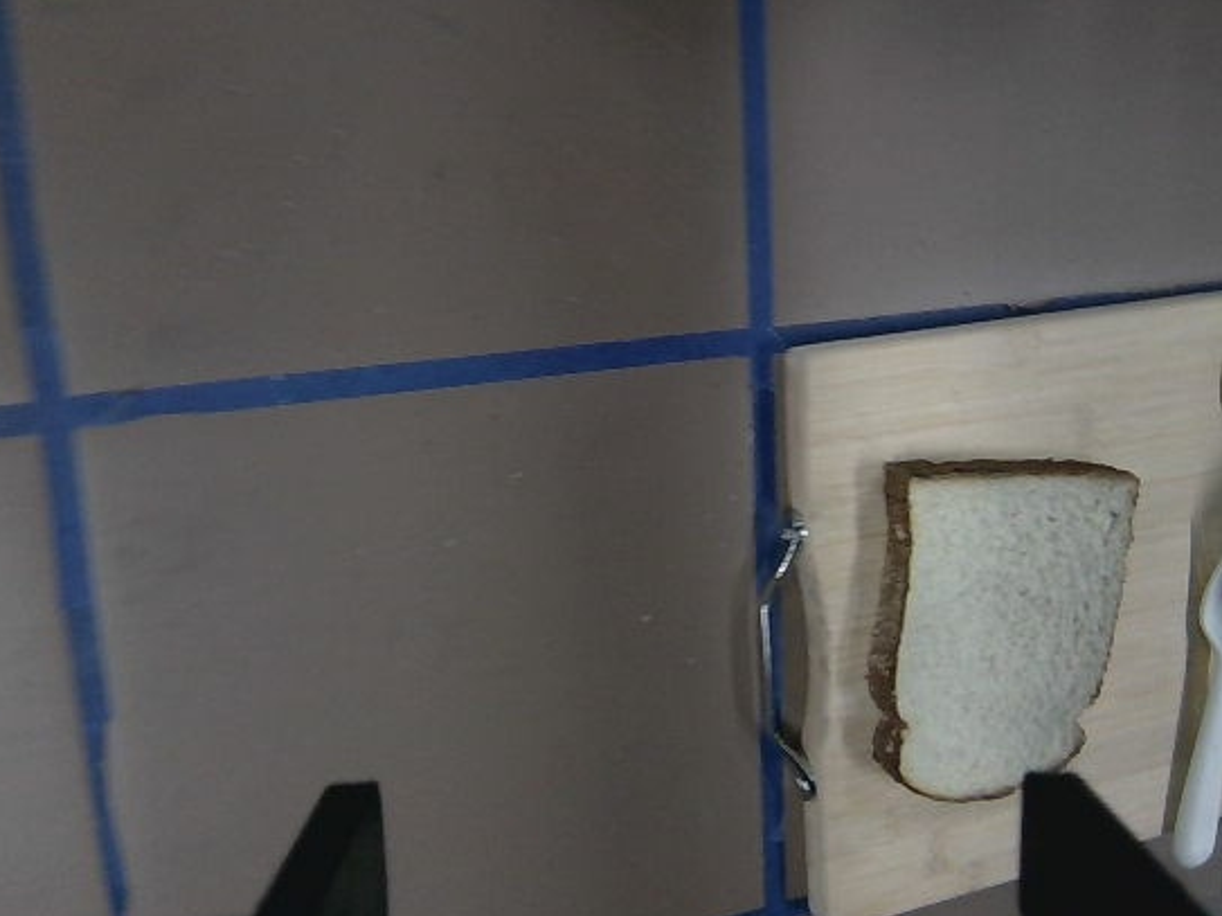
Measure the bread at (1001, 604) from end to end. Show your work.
True size ≈ 13.8 cm
Edges: (985, 798), (1013, 461)
Size in pixels = √((1013 - 985)² + (798 - 461)²) = 338 px
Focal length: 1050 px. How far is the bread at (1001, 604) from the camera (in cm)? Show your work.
Distance = focal length × true size / size in pixels = 1050 × 13.8 / 338 = 42.9 cm
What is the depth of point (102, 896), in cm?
35.1
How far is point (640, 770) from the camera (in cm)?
40.0
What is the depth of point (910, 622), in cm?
39.6
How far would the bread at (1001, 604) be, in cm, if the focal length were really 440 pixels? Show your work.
Distance = focal length × true size / size in pixels = 440 × 13.8 / 338 = 18.0 cm
